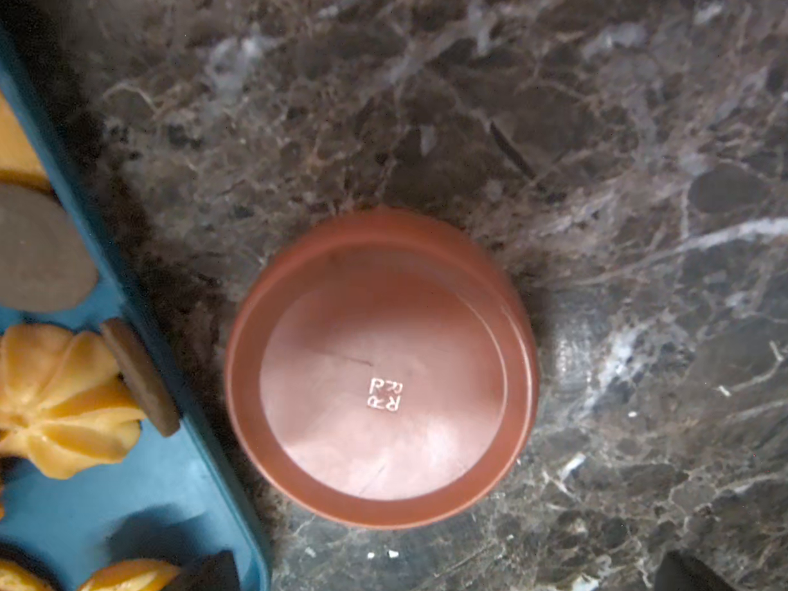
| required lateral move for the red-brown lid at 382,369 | left |
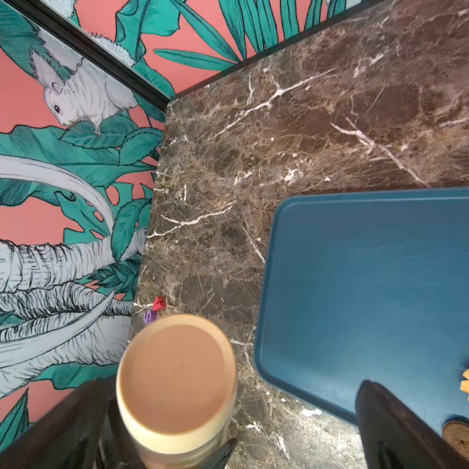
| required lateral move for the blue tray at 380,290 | right |
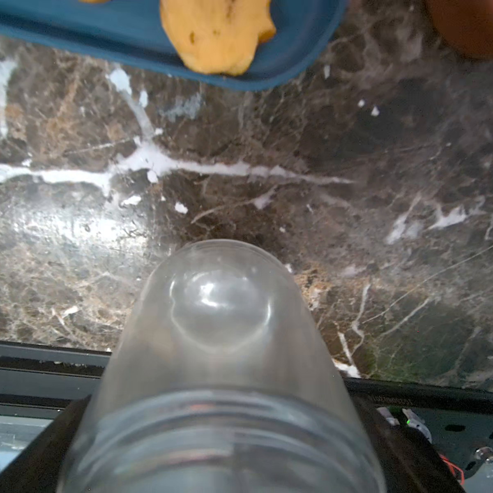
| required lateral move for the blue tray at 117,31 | left |
